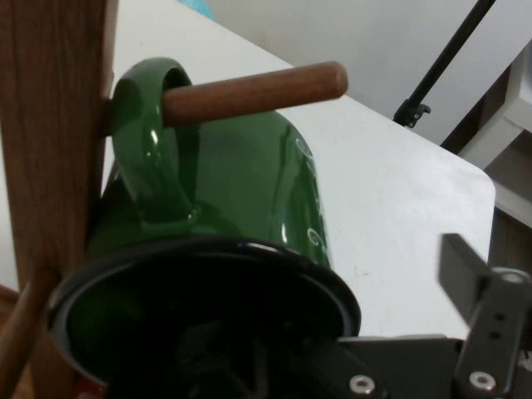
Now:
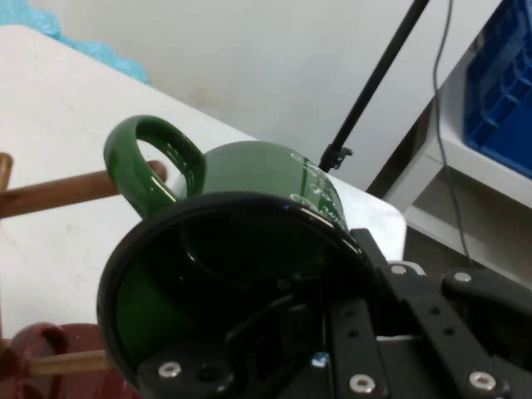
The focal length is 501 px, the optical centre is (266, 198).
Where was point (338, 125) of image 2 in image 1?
[411, 81]
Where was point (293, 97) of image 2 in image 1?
[363, 48]
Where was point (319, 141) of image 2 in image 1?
[388, 98]
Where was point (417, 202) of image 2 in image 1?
[487, 170]
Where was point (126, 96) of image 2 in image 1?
[198, 34]
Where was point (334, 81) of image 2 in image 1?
[412, 32]
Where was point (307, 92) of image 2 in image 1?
[380, 43]
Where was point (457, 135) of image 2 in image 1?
out of view
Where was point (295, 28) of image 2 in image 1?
out of view
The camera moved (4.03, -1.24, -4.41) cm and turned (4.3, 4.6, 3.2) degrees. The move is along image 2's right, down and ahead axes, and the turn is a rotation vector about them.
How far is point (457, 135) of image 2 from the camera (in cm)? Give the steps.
In image 1: out of view, so can't triangulate
Depth ≈ 115.8 cm
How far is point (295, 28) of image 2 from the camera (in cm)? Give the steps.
In image 1: out of view, so can't triangulate
Depth ≈ 98.0 cm
